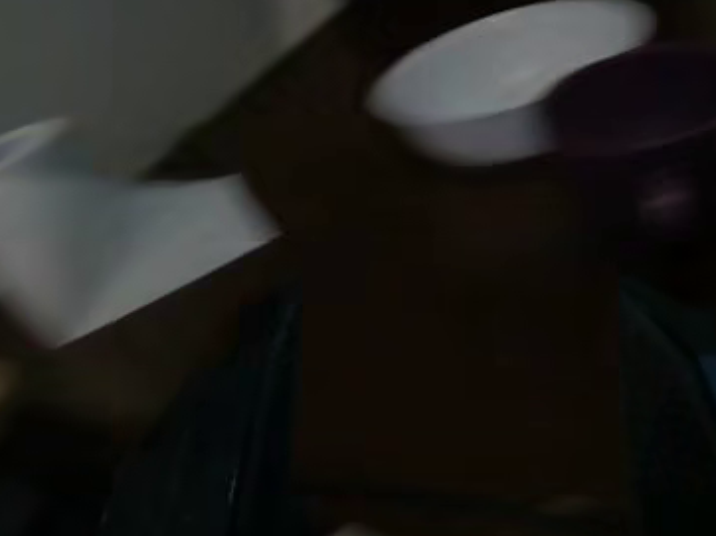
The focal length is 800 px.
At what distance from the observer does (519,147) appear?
17.15 inches

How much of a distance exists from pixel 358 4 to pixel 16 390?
57.5cm

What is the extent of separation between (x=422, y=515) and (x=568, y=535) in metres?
0.059

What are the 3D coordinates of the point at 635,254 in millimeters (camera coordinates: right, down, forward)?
(118, -6, 340)

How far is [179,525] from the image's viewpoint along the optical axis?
70mm

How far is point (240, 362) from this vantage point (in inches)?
3.47

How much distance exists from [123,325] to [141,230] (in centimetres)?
6.9

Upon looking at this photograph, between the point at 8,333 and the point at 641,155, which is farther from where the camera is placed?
the point at 8,333

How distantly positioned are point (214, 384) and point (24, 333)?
44.1 cm

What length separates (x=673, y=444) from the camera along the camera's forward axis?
0.086 metres

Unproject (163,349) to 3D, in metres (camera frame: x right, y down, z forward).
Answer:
(-0.101, 0.041, 0.420)

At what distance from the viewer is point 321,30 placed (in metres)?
0.816

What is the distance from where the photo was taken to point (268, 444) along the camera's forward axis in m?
0.082

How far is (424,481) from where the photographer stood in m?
0.290

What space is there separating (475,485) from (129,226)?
293 millimetres

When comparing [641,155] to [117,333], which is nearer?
[641,155]

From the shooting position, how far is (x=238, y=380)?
8.5 centimetres

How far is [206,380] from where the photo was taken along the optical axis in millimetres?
85

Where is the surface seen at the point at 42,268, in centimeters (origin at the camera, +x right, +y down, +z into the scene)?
(-17.4, -0.1, 44.4)

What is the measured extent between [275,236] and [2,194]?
0.501 ft
